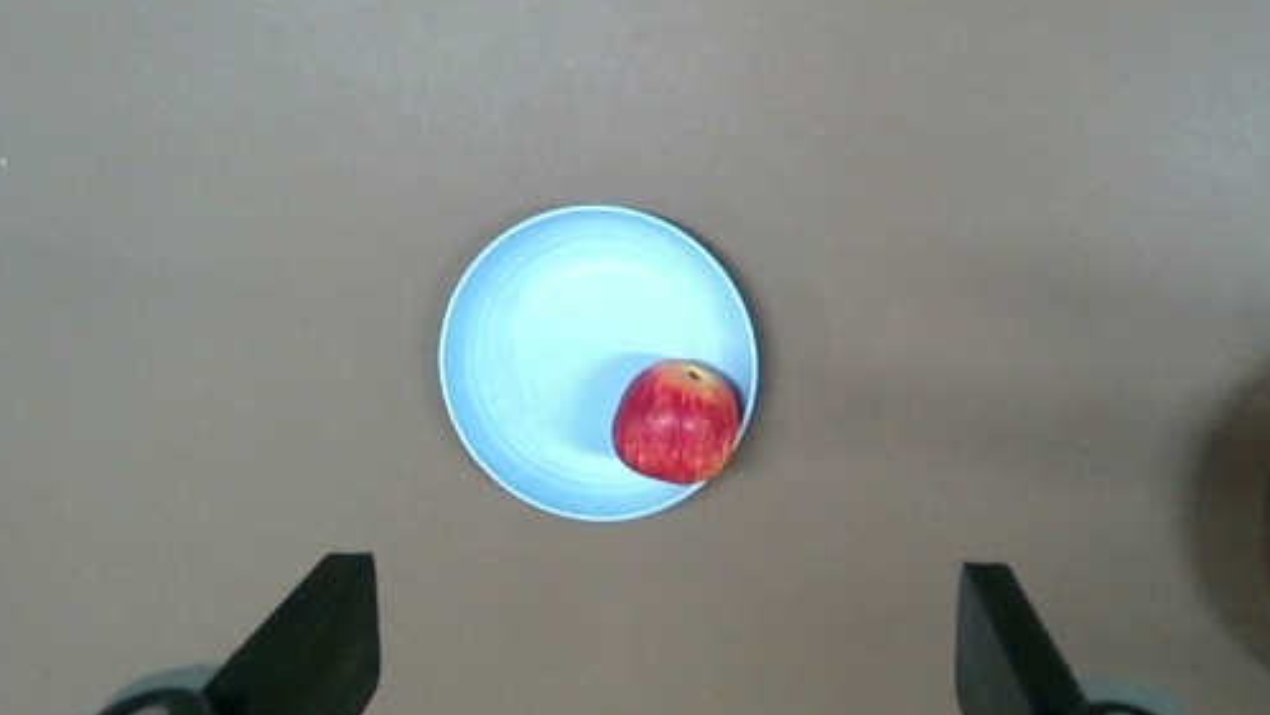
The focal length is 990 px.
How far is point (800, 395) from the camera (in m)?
0.631
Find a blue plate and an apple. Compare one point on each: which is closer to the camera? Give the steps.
Blue plate: at (579, 298), depth ≈ 62.5 cm
Apple: at (675, 428), depth ≈ 56.7 cm
Compare the depths: 56.7 < 62.5
Closer to the camera: apple
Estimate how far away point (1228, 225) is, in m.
0.604
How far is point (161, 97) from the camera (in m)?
0.635
